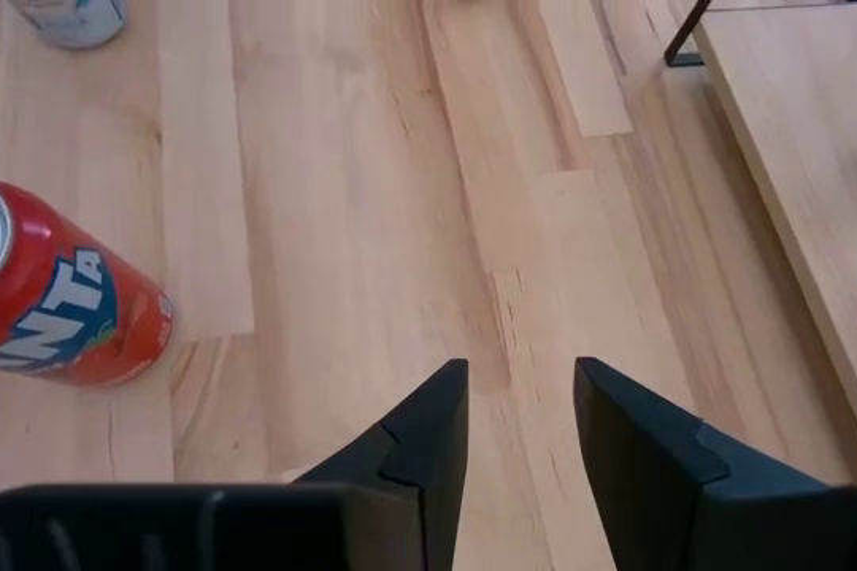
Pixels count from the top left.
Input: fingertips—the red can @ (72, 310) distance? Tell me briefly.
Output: 19.2 centimeters.
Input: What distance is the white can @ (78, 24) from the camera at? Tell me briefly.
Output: Close to 31.6 centimeters.
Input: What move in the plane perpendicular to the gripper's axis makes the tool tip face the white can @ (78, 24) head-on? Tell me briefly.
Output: It needs 25.9 centimeters left and 9.7 centimeters up.
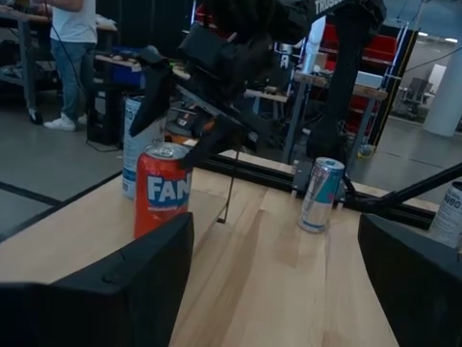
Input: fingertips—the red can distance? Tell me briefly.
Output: 26.8 centimeters.
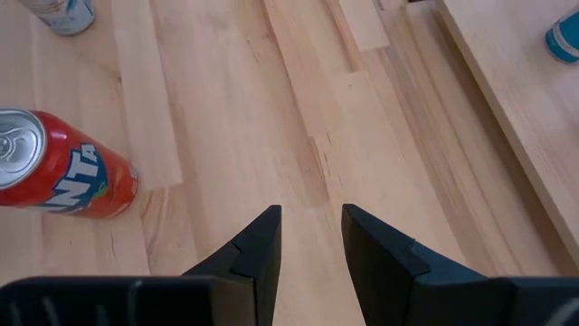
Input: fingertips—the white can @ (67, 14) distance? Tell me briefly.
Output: 37.1 centimeters.
